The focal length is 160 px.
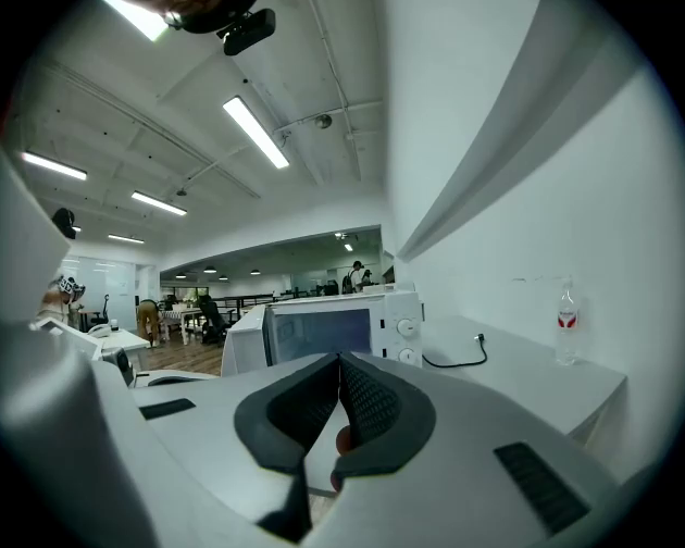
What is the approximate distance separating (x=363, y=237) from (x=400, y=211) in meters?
2.899

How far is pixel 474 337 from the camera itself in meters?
0.551

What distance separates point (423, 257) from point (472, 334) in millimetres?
1228

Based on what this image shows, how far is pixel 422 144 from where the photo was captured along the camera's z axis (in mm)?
811

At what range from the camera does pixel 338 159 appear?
2.485 metres

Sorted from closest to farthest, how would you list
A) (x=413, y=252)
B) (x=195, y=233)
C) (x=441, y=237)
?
1. (x=441, y=237)
2. (x=413, y=252)
3. (x=195, y=233)

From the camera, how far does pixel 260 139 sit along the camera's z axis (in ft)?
4.824

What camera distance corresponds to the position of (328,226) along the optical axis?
305.5cm

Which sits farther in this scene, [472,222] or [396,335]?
[472,222]

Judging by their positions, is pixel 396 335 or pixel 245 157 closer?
pixel 396 335

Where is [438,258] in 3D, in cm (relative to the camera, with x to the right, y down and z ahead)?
(82.8, -13.5, 129.8)

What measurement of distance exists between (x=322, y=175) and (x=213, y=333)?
12.490 feet

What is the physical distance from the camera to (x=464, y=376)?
352 millimetres

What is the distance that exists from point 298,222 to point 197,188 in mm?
2574

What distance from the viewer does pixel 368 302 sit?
417 millimetres

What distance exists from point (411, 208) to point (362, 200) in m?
1.778

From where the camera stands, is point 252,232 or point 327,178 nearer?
point 327,178

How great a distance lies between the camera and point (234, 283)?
458.6 centimetres

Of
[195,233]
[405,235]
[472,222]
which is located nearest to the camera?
[472,222]

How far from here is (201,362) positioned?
1885 millimetres

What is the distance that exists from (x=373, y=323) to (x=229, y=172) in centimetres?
365.7

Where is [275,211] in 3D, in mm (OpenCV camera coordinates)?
(-1458, -1364, 3315)

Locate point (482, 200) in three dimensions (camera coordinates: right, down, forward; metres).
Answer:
(0.675, -0.353, 0.614)
